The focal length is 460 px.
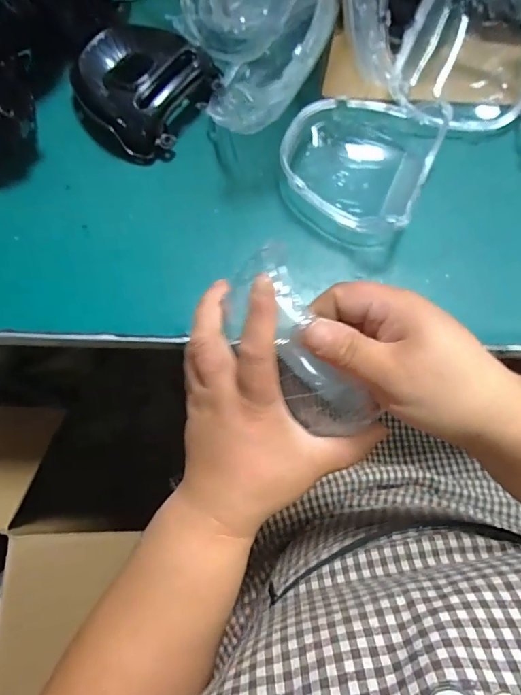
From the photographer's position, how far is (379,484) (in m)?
0.53

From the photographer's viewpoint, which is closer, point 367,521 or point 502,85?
point 367,521

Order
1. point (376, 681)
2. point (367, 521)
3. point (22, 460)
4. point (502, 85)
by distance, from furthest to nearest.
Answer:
point (22, 460) → point (502, 85) → point (367, 521) → point (376, 681)

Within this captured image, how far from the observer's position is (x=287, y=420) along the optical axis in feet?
0.93

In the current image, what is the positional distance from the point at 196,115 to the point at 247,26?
9.3cm

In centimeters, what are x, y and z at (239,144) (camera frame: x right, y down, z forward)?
(-2.1, -20.3, 45.7)

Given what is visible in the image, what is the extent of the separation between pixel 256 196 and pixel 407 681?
38.7 cm

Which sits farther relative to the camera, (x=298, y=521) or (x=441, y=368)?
(x=298, y=521)

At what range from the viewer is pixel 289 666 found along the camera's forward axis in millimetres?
226

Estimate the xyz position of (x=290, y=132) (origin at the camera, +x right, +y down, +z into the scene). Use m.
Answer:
(0.028, -0.196, 0.415)

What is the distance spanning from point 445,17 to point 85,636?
0.57 meters

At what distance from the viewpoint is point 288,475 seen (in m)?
0.28

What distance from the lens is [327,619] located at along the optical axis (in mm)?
246

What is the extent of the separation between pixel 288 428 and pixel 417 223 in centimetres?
25.2

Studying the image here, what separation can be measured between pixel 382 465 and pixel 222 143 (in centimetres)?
39.5

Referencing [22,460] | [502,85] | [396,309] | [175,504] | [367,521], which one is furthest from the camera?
[22,460]

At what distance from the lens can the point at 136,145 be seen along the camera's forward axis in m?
0.44

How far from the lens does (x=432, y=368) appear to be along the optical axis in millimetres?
237

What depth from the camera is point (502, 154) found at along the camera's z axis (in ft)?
1.47

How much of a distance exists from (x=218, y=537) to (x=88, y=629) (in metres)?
0.11

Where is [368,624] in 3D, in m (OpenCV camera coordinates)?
(0.056, 0.144, 0.236)

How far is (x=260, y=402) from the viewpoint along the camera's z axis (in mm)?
279
